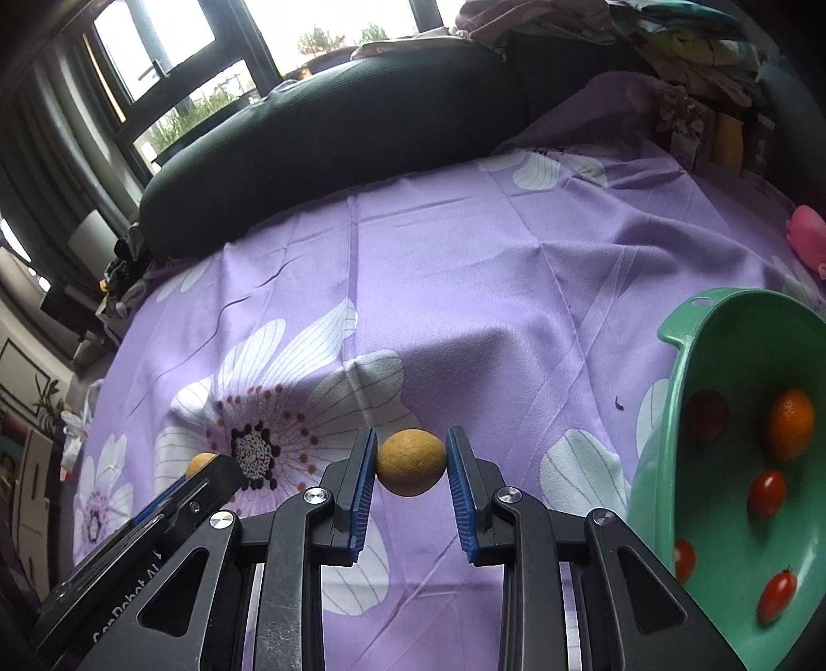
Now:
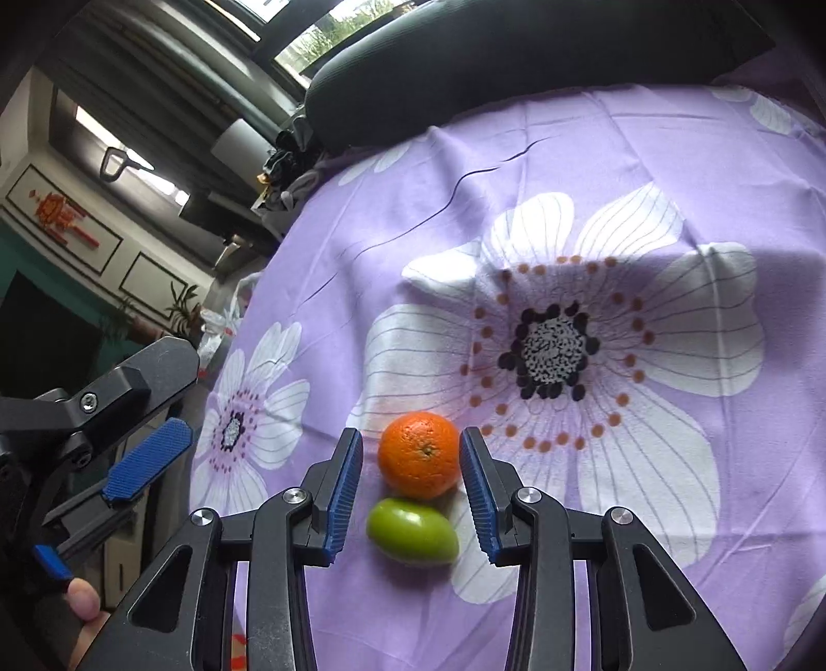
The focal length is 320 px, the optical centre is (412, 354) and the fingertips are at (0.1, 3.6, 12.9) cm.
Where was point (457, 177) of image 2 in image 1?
[221, 308]
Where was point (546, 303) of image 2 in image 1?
[243, 423]
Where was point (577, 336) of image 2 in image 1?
[265, 445]
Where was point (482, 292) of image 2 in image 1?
[208, 419]
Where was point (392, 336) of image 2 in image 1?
[165, 451]
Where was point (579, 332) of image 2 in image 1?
[266, 442]
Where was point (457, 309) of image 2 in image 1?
[199, 430]
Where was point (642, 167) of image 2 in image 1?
[349, 282]
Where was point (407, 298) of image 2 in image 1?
[172, 422]
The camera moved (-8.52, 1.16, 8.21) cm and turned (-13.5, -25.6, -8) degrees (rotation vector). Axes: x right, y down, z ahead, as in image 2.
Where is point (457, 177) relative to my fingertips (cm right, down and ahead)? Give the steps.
Match in image 1: (221, 308)
Lens distortion: too large to triangulate
Depth by eye ≈ 24.7 cm
Right of the camera ≈ 4.0 cm
Down from the camera ≈ -15.5 cm
From the fingertips = (right, down, depth) - fingertips = (4.0, -15.5, 24.7) - (0.1, 3.6, 12.9) = (3.9, -19.1, 11.8) cm
Would closing now pinch that exact spot? no
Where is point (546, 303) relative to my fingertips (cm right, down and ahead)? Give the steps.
Match in image 1: (243, 423)
Lens distortion: too large to triangulate
Depth by eye ≈ 14.2 cm
Right of the camera ≈ 6.4 cm
Down from the camera ≈ -2.5 cm
From the fingertips = (right, down, depth) - fingertips = (6.4, -2.5, 14.2) - (0.1, 3.6, 12.9) = (6.3, -6.1, 1.3) cm
Would closing now pinch that exact spot? no
